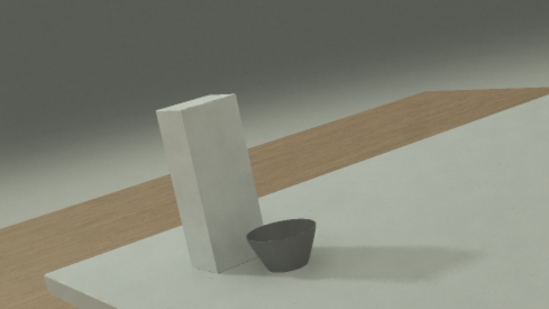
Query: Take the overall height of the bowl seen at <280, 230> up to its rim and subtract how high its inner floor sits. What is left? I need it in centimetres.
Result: 3.9 cm
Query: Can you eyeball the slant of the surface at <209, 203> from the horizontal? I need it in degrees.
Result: 90 deg
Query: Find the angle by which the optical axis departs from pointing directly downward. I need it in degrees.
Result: 80 deg
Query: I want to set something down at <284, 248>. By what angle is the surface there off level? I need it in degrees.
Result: 69 deg
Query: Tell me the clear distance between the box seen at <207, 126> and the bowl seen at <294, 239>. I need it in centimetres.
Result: 2.2 cm
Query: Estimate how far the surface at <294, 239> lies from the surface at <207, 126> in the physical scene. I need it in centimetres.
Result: 16.5 cm
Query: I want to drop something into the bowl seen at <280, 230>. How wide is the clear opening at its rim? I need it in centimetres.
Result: 7.7 cm
